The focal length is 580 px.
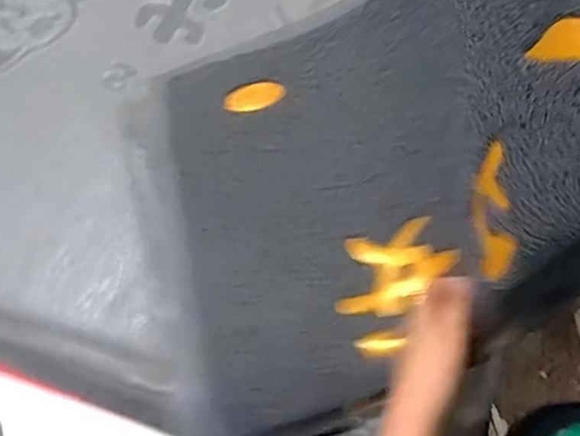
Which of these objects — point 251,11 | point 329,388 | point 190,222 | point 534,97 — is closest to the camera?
point 534,97

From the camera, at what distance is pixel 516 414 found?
51.01 inches

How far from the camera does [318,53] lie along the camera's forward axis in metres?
0.653

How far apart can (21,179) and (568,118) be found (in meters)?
0.573

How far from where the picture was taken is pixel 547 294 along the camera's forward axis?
415mm

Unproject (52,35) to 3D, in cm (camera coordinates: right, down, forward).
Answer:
(-27.7, -22.5, 76.3)

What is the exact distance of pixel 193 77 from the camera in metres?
0.700

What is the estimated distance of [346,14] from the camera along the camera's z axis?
0.652 metres

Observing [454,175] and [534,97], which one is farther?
[454,175]

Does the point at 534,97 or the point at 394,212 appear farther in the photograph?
the point at 394,212

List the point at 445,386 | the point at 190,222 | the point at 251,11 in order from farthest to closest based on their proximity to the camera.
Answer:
1. the point at 251,11
2. the point at 190,222
3. the point at 445,386

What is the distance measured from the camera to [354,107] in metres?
0.607

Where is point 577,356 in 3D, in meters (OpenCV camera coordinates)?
(0.688, 0.335, 1.306)

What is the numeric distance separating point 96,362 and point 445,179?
0.370 meters

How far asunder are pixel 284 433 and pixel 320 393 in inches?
1.85

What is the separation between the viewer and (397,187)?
56.5cm

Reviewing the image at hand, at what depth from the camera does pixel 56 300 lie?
0.635m

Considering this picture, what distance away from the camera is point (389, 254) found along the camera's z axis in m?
0.555

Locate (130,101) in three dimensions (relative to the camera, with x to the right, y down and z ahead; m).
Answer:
(-0.176, -0.137, 0.712)

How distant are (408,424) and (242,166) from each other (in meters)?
0.327

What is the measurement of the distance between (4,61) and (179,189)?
0.299 m

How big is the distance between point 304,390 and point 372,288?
0.107 meters
